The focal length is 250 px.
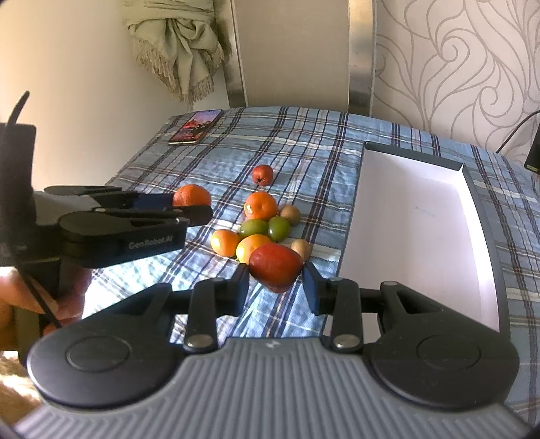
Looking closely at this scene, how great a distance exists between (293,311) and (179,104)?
0.662m

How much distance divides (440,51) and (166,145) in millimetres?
667

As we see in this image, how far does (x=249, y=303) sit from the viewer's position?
224 millimetres

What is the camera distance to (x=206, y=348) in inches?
2.14

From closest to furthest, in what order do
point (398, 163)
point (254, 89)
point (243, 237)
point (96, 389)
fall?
point (96, 389)
point (243, 237)
point (398, 163)
point (254, 89)

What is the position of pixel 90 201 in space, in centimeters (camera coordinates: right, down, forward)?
(-14.1, -0.5, 15.4)

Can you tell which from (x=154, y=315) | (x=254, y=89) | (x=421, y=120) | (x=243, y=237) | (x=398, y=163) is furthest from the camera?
(x=254, y=89)

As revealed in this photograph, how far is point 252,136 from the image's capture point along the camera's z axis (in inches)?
18.90

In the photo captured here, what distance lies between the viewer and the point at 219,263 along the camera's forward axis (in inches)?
10.39

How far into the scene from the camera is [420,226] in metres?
0.276

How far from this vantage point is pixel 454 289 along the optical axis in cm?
20.7

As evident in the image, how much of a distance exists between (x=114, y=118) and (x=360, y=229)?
1.923ft

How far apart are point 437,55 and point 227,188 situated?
1.824 feet

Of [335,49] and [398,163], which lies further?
[335,49]

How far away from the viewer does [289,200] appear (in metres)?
0.333

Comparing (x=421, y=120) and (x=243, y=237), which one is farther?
(x=421, y=120)

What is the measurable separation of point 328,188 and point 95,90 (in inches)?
21.73

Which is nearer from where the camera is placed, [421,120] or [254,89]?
[421,120]

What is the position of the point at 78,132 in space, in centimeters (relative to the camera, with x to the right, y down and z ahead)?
(-43.9, -17.2, 41.7)

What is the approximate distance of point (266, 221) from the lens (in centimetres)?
29.4

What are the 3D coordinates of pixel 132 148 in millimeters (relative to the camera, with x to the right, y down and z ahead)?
(-367, -157, 561)

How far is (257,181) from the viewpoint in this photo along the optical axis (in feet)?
1.170

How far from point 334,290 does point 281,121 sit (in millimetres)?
455
